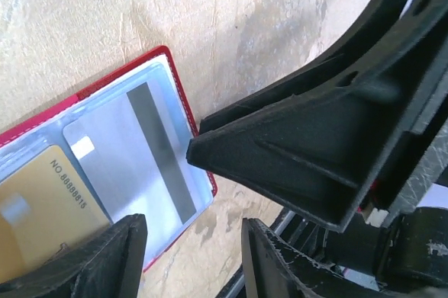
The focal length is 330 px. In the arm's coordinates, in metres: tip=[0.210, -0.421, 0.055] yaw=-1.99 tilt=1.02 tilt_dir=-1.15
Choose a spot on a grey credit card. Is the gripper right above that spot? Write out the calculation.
Grey credit card: pixel (127, 145)
Where the gripper would land: (132, 203)
Offset right in the image ≈ -0.003 m
Offset up in the image ≈ 0.032 m
Image right, in the arm's axes = (cos(yaw), sin(yaw)) = (cos(-1.99), sin(-1.99)) = (-0.407, -0.913)
Image up, in the arm's axes = (-sin(yaw), cos(yaw)) = (0.913, -0.407)
Move = offset right × image right + offset up × image up = -0.003 × (-0.407, -0.913) + 0.032 × (0.913, -0.407) = (0.030, -0.010) m
Target = tip + move = (0.210, -0.421) + (0.030, -0.010) = (0.240, -0.431) m
Distance to move = √(0.030² + (-0.010)²) = 0.032 m
Lined up (within 0.02 m)? 0.032 ≥ 0.02, so no
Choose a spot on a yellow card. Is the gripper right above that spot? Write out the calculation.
Yellow card: pixel (37, 213)
Where the gripper would land: (132, 203)
Offset right in the image ≈ -0.050 m
Offset up in the image ≈ 0.006 m (measured in the arm's xy plane; from this camera angle, the point appears below the landing spot)
Image right, in the arm's axes = (cos(yaw), sin(yaw)) = (cos(-1.99), sin(-1.99)) = (-0.407, -0.913)
Image up, in the arm's axes = (-sin(yaw), cos(yaw)) = (0.913, -0.407)
Move = offset right × image right + offset up × image up = -0.050 × (-0.407, -0.913) + 0.006 × (0.913, -0.407) = (0.026, 0.043) m
Target = tip + move = (0.210, -0.421) + (0.026, 0.043) = (0.236, -0.378) m
Distance to move = √(0.026² + 0.043²) = 0.050 m
Lined up (within 0.02 m)? 0.050 ≥ 0.02, so no
